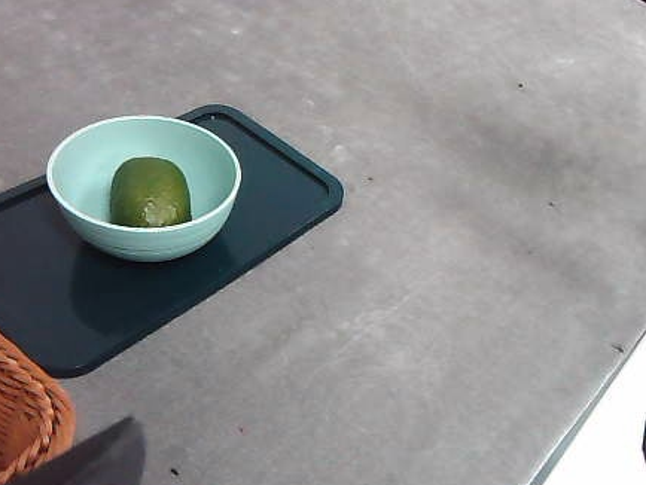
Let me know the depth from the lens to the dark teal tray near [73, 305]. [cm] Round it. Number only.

44

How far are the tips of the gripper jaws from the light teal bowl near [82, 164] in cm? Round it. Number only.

43

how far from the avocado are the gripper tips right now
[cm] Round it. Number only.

40

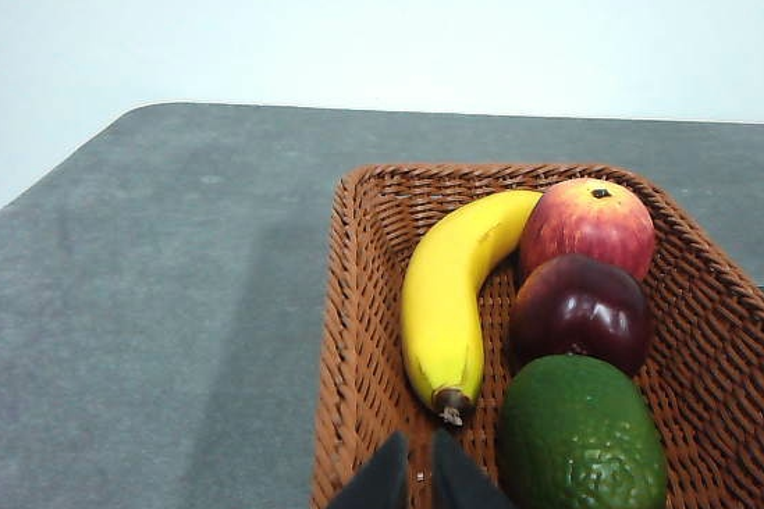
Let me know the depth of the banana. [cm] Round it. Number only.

34

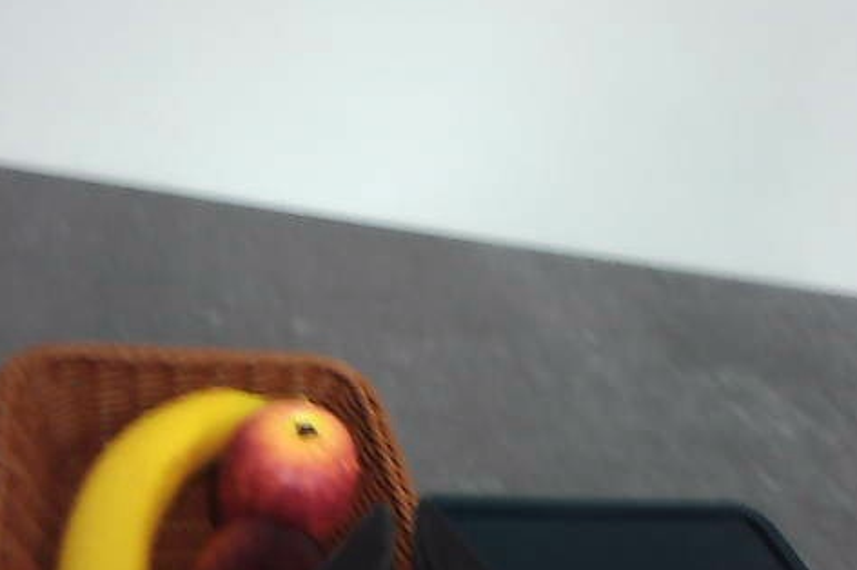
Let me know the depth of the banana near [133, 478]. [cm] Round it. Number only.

38

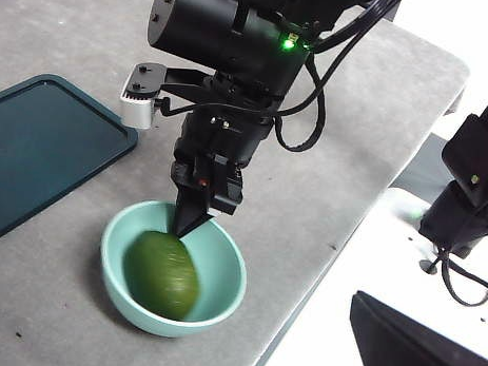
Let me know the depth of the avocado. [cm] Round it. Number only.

38

